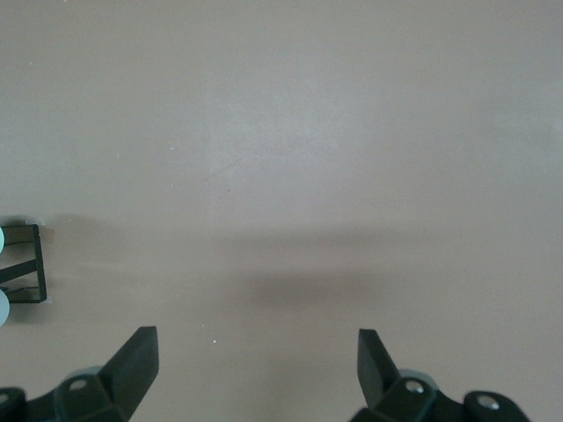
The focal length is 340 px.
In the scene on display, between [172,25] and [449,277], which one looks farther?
[449,277]

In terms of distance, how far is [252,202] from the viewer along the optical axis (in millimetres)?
552

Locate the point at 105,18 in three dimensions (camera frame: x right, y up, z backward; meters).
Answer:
(-0.277, 0.301, -0.524)

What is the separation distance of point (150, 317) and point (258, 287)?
0.627ft

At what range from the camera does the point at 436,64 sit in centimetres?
52.4

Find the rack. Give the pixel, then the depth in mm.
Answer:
(26,265), 535 mm

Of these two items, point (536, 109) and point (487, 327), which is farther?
point (487, 327)

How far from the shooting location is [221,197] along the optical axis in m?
0.551

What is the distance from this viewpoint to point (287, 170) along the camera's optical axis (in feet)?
1.788

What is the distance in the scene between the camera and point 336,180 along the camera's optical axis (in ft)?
1.792

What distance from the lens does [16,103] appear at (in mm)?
540

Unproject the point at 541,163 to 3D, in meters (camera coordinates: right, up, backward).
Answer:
(0.411, 0.079, -0.538)

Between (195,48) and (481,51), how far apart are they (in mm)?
443

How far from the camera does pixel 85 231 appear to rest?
22.08 inches

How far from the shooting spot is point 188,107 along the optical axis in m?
0.537

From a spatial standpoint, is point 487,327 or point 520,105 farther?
point 487,327

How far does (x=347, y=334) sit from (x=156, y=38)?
1.869ft

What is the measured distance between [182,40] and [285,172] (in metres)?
0.261
